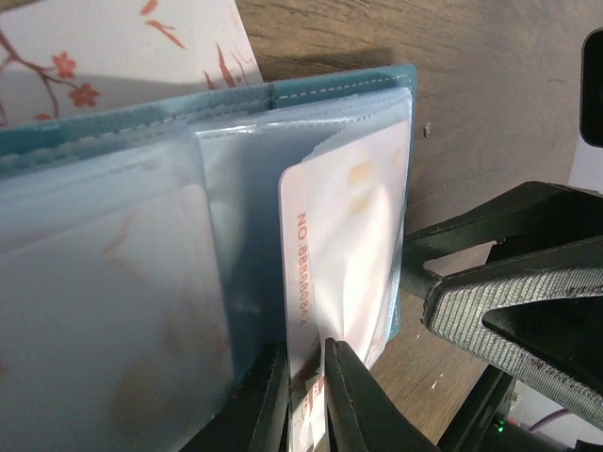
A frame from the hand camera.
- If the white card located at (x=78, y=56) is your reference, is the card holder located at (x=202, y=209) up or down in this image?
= down
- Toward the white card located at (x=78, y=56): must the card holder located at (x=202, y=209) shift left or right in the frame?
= left
